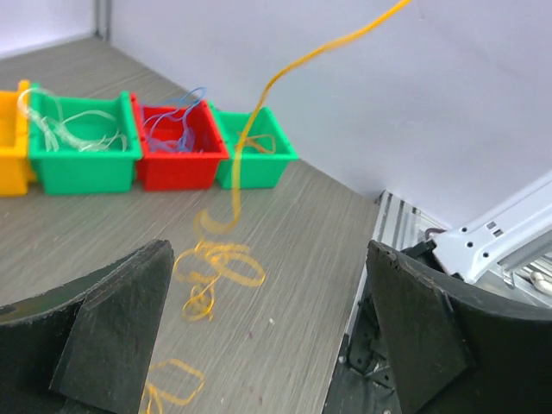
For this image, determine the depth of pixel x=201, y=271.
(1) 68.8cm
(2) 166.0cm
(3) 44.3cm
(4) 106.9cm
(3)

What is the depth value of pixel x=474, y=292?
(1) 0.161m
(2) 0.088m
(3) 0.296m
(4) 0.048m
(2)

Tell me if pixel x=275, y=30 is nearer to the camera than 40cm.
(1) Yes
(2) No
(2)

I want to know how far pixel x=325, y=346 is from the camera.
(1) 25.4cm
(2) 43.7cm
(2)

